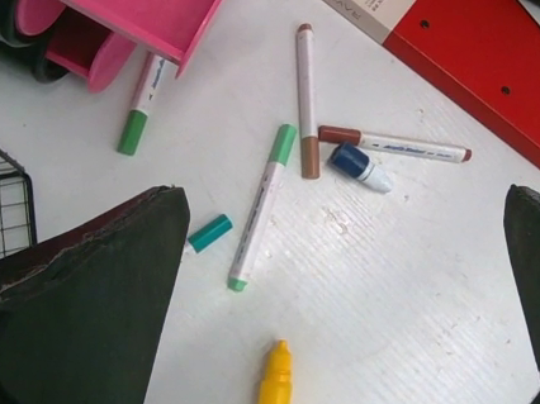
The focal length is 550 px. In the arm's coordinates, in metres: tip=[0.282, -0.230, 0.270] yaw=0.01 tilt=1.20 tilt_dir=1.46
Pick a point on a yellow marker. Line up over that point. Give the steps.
Yellow marker: pixel (275, 389)
Where the gripper would land: (239, 261)
Offset right in the image ≈ 0.027 m
Offset up in the image ≈ -0.079 m
Image right, in the arm's axes = (cos(yaw), sin(yaw)) = (cos(0.01), sin(0.01)) = (1.000, 0.010)
Image up, in the arm's axes = (-sin(yaw), cos(yaw)) = (-0.010, 1.000)
Move = offset right · image right + offset up · image up = 0.027 · (1.000, 0.010) + (-0.079) · (-0.010, 1.000) = (0.028, -0.079) m
Target = tip + move = (0.282, -0.230) + (0.028, -0.079) = (0.310, -0.309) m
Distance to move = √(0.028² + (-0.079)²) = 0.084 m
Lined up already (within 0.02 m)? 0.084 ≥ 0.02, so no
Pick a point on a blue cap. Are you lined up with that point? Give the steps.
Blue cap: pixel (219, 227)
Where the gripper would land: (239, 261)
Offset right in the image ≈ -0.015 m
Offset up in the image ≈ 0.023 m
Image right, in the arm's axes = (cos(yaw), sin(yaw)) = (cos(0.01), sin(0.01)) = (1.000, 0.010)
Image up, in the arm's axes = (-sin(yaw), cos(yaw)) = (-0.010, 1.000)
Move = offset right · image right + offset up · image up = -0.015 · (1.000, 0.010) + 0.023 · (-0.010, 1.000) = (-0.015, 0.023) m
Target = tip + move = (0.282, -0.230) + (-0.015, 0.023) = (0.267, -0.207) m
Distance to move = √((-0.015)² + 0.023²) = 0.027 m
Lined up (within 0.02 m)? 0.027 ≥ 0.02, so no
